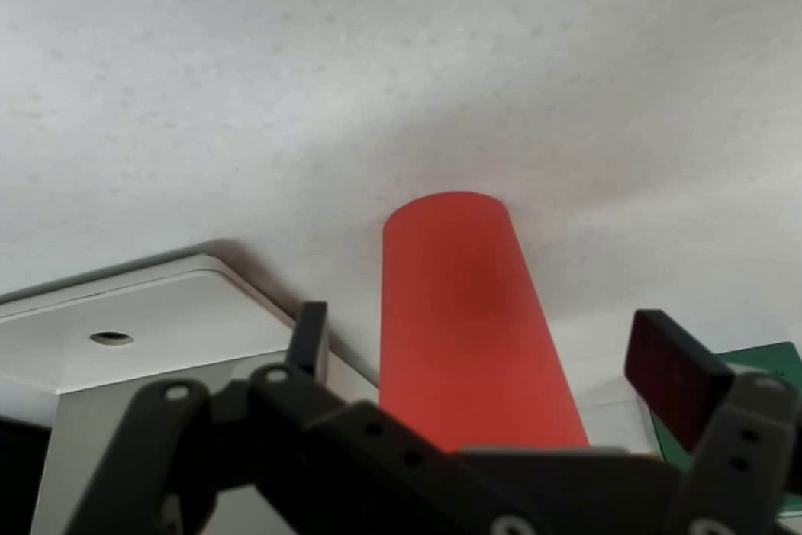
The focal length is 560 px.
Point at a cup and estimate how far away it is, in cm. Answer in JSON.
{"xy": [465, 320], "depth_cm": 19.6}
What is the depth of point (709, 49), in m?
0.180
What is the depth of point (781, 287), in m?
0.351
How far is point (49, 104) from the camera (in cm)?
18.1
